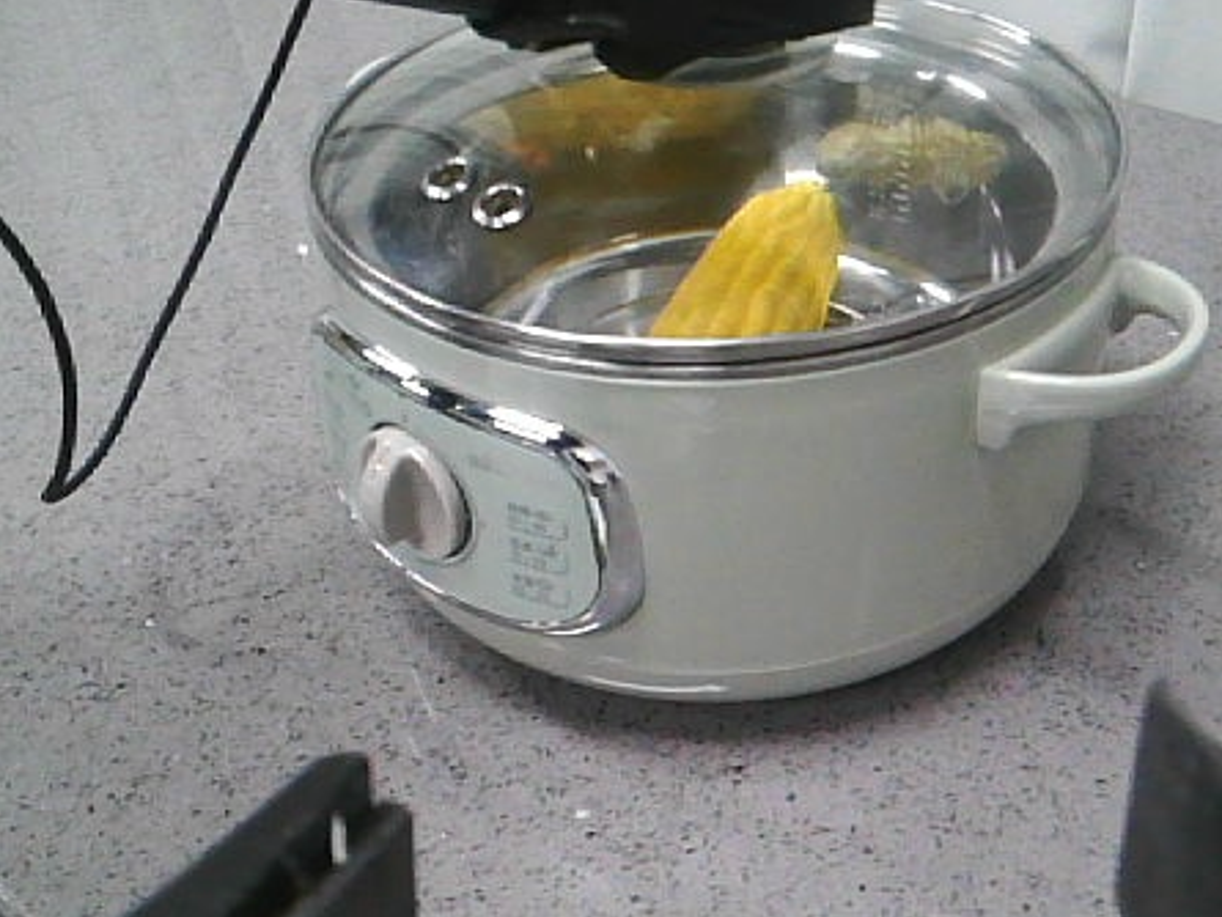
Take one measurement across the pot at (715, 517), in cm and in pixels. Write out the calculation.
Physical size ≈ 24.1 cm
Edges: (320, 388), (1204, 314)
Size in pixels = sqrt((1204 - 320)^2 + (388 - 314)^2) = 887 px
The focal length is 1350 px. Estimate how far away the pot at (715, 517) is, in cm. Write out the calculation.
Distance from the camera = focal length * physical size / size in pixels = 1350 * 24.1 / 887 = 36.7 cm
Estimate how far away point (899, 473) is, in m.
0.344
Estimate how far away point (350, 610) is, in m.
0.450
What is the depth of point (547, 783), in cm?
39.3
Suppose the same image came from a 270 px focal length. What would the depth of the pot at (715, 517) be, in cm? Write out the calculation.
Distance from the camera = focal length * physical size / size in pixels = 270 * 24.1 / 887 = 7.3 cm
